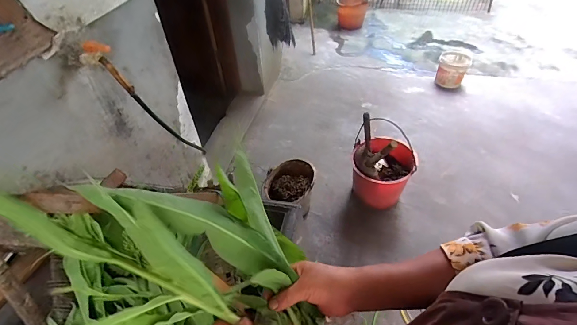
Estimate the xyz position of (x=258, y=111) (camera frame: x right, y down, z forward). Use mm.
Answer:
(-213, -356, 2187)

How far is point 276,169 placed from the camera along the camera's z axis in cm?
158.8

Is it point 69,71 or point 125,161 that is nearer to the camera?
point 69,71

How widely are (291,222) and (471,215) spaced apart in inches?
53.12

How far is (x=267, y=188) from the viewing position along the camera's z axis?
1.519 meters

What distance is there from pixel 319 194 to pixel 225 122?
816mm

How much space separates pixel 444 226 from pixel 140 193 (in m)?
1.572

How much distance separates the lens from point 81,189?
36.8cm

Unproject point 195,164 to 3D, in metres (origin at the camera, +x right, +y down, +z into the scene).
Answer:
(-0.416, 0.011, 1.390)

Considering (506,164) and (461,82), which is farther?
(461,82)

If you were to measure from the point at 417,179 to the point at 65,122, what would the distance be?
1.631m

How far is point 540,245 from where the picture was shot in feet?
0.852

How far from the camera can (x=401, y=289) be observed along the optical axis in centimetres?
38.1

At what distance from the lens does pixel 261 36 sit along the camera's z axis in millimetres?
2012

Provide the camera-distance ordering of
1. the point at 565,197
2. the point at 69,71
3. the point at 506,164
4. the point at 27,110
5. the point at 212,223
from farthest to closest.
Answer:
the point at 506,164
the point at 565,197
the point at 69,71
the point at 27,110
the point at 212,223

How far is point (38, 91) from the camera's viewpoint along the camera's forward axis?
69.0 centimetres

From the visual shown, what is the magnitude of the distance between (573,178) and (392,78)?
1401mm

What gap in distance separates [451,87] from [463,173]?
937 mm

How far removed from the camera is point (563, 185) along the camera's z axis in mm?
1764

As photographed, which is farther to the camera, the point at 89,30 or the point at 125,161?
the point at 125,161

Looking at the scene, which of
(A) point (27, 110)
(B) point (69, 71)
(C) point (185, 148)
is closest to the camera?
(A) point (27, 110)

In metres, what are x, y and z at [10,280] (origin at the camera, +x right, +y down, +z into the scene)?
(-0.400, 0.169, 0.447)

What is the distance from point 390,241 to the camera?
152.5 centimetres
